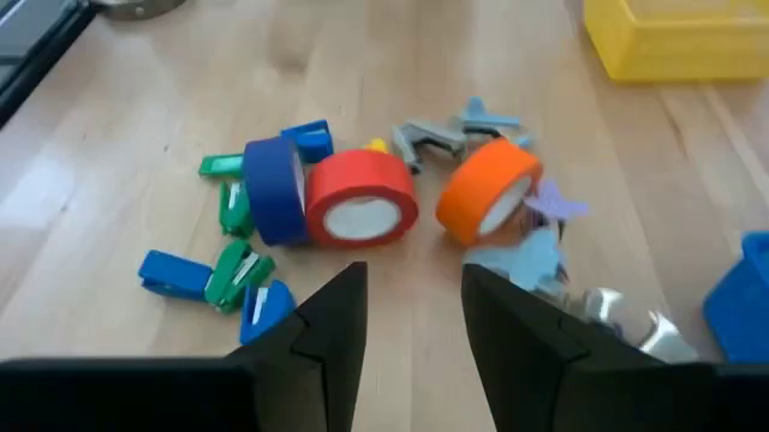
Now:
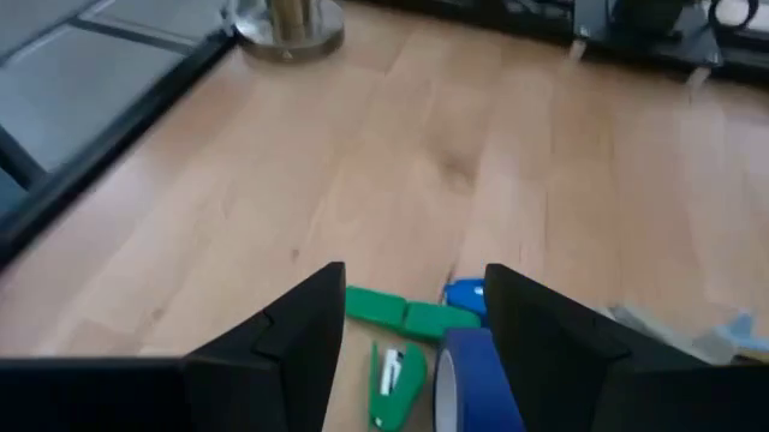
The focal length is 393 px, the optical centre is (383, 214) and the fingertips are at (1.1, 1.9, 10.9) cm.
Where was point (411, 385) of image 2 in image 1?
[248, 198]
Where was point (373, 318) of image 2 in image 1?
[223, 170]
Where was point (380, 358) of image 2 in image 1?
[228, 189]
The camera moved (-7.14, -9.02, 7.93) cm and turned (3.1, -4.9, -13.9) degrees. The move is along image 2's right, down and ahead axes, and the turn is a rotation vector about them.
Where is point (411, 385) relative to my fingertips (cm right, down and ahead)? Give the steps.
Same point in image 1: (248, 198)
Lens distortion: small
Without the rotation = (248, 198) rotated by (-3.1, 4.9, 13.9) degrees = (290, 192)
Shift in y = 192 - 385 = -193 px
Pixels from centre = 192 - 214 = -22 px
Depth = (focal length * move down - pixels from centre * move ahead) / shift = (393 * (-9.02) - (-22) * 7.93) / (-193) = (-3544.86 - (-174.46)) / (-193) = -3370.4 / (-193) = 17.5 cm
Right of the camera = (x - centre x) * depth / focal length = (411 - 383) * 17.5 / 393 = 1.2 cm
Down from the camera = (y - centre y) * depth / focal length = (385 - 214) * 17.5 / 393 = 7.6 cm
From the fingertips = (right, down, depth) - fingertips = (1.2, 7.6, 17.5) - (1.1, 1.9, 10.9) = (0.1, 5.7, 6.6) cm
Between the fingers? no
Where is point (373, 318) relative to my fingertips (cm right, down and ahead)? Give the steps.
Same point in image 1: (223, 170)
Lens distortion: small
Without the rotation = (223, 170) rotated by (-3.1, 4.9, 13.9) degrees = (274, 160)
Shift in y = 160 - 318 = -158 px
Pixels from centre = 160 - 214 = -54 px
Depth = (focal length * move down - pixels from centre * move ahead) / shift = (393 * (-9.02) - (-54) * 7.93) / (-158) = (-3544.86 - (-428.22)) / (-158) = -3116.64 / (-158) = 19.7 cm
Right of the camera = (x - centre x) * depth / focal length = (373 - 383) * 19.7 / 393 = -0.5 cm
Down from the camera = (y - centre y) * depth / focal length = (318 - 214) * 19.7 / 393 = 5.2 cm
From the fingertips = (right, down, depth) - fingertips = (-0.5, 5.2, 19.7) - (1.1, 1.9, 10.9) = (-1.6, 3.3, 8.8) cm
Between the fingers? no
